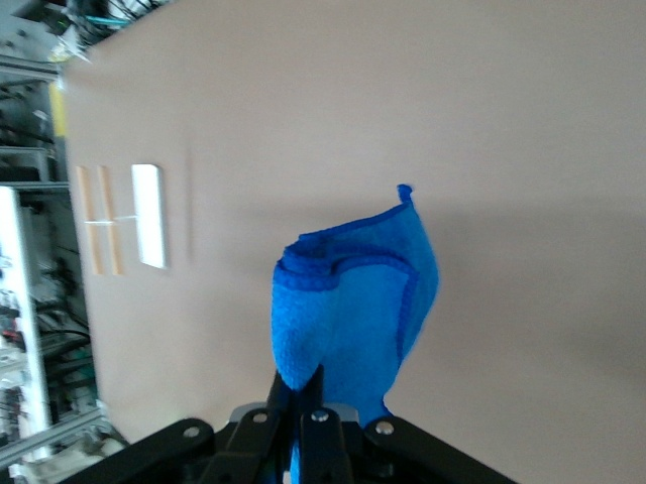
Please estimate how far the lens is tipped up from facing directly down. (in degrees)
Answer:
42 degrees
